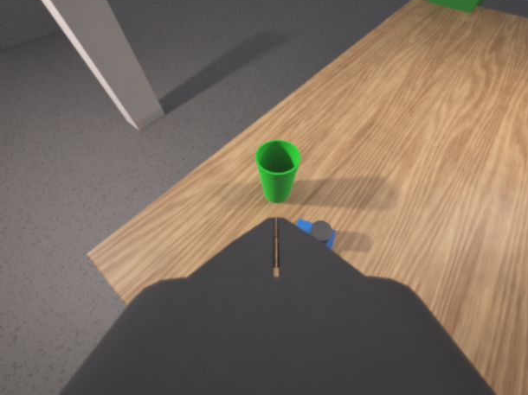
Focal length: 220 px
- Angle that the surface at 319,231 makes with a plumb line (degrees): 90
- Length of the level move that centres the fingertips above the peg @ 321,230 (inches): 4.4
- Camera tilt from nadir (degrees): 30
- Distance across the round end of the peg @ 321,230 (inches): 1.4
